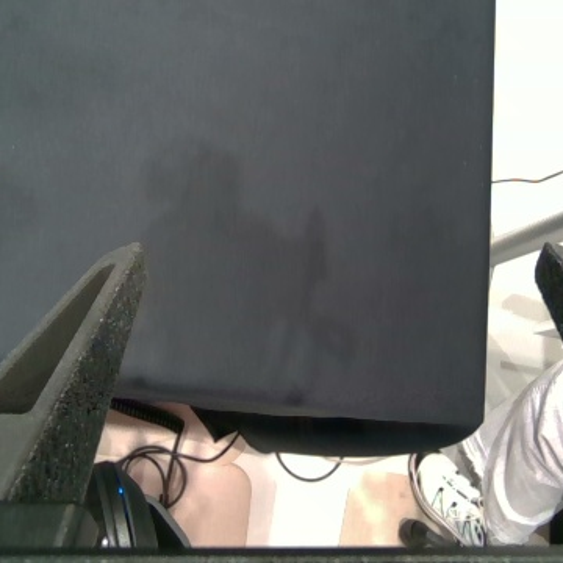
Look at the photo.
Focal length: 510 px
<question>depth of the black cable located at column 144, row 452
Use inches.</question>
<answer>38.0</answer>
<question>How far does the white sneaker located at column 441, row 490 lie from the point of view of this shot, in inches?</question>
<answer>41.2</answer>
